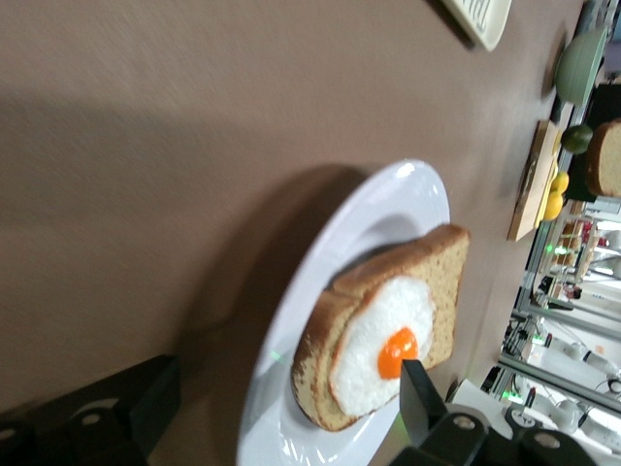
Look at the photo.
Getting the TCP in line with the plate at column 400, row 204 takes 2.3 inches right and 3.0 inches up.
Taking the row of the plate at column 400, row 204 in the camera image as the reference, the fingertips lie below it.
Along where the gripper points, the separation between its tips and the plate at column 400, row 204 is 1.9 inches.
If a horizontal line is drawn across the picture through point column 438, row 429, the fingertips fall above it.
